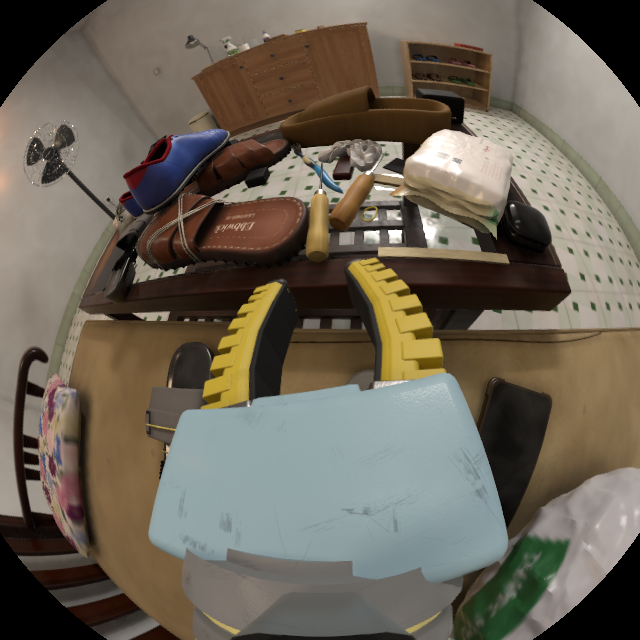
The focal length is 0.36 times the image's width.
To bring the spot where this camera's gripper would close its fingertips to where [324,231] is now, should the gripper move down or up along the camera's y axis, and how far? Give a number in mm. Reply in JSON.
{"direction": "up", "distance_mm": 62}

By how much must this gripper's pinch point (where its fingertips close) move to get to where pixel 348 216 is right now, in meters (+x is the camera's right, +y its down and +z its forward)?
(0.026, -0.078, 0.056)

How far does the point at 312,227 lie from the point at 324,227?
11 mm

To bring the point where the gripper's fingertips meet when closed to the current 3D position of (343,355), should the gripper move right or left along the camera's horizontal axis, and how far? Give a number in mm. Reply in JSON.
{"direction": "right", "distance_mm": 21}

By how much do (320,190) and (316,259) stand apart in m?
0.09

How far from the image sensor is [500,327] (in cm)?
50.8

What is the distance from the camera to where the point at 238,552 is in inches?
0.99

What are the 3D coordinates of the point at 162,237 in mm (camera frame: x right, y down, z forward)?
(-187, -98, 219)

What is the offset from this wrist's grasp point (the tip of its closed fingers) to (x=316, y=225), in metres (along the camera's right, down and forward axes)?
(-0.003, -0.069, 0.056)

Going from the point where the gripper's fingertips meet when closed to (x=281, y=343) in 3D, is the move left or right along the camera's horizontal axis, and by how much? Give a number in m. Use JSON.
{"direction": "left", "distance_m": 0.021}

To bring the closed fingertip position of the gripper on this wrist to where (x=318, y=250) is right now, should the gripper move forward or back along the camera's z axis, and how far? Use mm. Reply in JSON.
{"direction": "forward", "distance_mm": 46}

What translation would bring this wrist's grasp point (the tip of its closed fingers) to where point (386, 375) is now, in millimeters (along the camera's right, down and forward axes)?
(19, 32, -74)

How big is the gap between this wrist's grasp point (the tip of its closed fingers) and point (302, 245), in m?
0.09

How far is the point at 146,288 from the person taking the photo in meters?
0.27

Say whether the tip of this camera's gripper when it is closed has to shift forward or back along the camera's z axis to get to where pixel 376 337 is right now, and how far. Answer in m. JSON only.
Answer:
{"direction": "back", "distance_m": 0.059}

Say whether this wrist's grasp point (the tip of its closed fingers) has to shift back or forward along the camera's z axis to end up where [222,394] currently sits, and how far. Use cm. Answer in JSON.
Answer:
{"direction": "back", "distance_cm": 6.4}

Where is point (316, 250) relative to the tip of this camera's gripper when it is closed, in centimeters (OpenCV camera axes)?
(-0.3, -4.2, 4.6)

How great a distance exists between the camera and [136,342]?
287mm

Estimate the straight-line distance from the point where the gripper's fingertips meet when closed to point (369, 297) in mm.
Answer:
46
